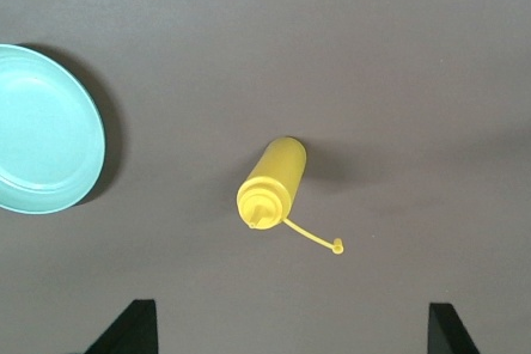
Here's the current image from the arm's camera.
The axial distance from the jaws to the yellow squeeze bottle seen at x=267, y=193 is 9.3 in.
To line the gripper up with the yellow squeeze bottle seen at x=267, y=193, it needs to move 1.5 in to the left.
